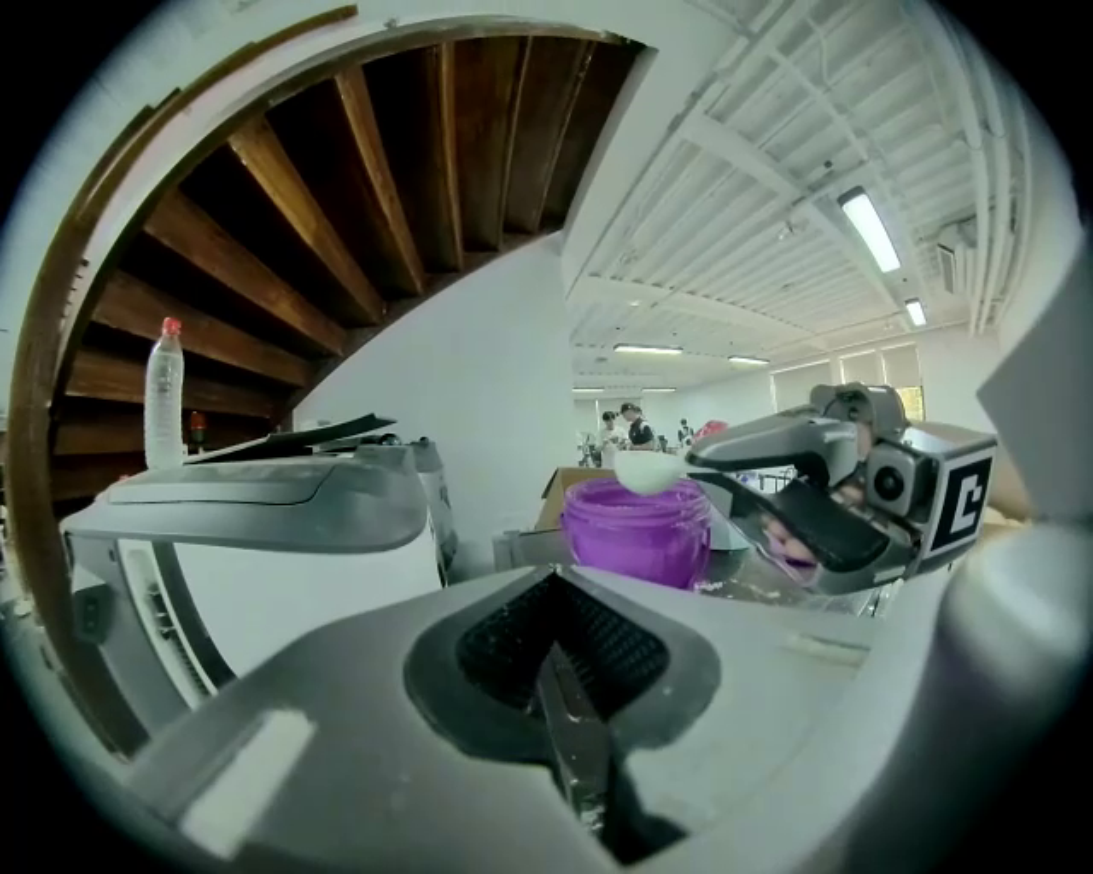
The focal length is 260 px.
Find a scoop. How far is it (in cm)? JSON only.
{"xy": [642, 471], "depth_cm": 15.8}
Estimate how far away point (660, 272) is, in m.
2.103
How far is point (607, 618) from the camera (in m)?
0.070
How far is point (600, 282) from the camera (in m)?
2.236
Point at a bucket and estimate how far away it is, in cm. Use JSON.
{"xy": [654, 538], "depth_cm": 21.0}
